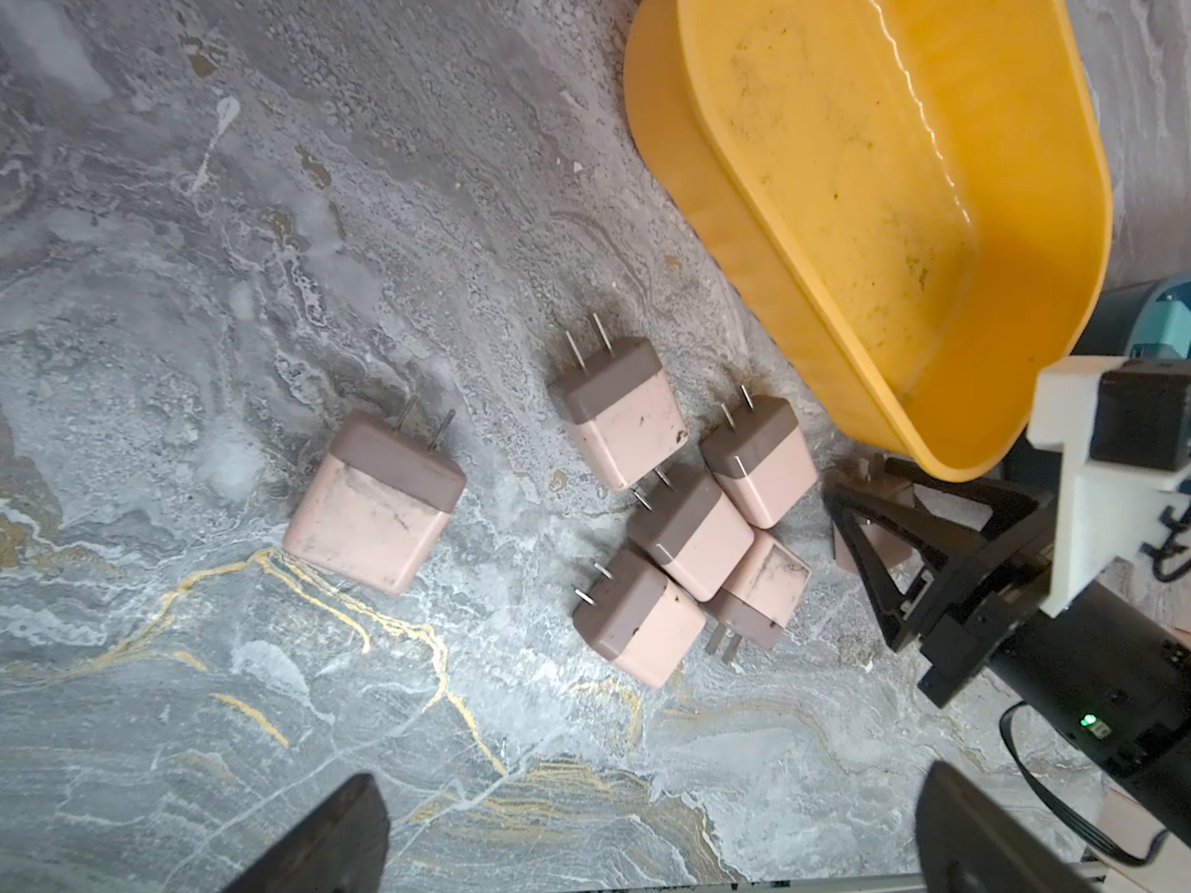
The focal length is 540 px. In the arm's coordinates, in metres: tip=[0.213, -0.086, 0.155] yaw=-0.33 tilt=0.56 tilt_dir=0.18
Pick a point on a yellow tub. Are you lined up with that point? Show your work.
Yellow tub: at (865, 132)
Going straight down, the gripper lands at: (479, 549)
Offset right in the picture ≈ 0.189 m
Offset up in the picture ≈ 0.168 m
Picture right, in the arm's axes = (cos(yaw), sin(yaw)) = (cos(-0.33), sin(-0.33)) = (0.946, -0.324)
Picture up, in the arm's axes = (-sin(yaw), cos(yaw)) = (0.324, 0.946)
Move = offset right × picture right + offset up × picture up = 0.189 × (0.946, -0.324) + 0.168 × (0.324, 0.946) = (0.233, 0.098) m
Target = tip + move = (0.213, -0.086) + (0.233, 0.098) = (0.446, 0.012) m
Length of the move = √(0.233² + 0.098²) = 0.253 m
Lined up (within 0.02 m)? 0.253 ≥ 0.02, so no
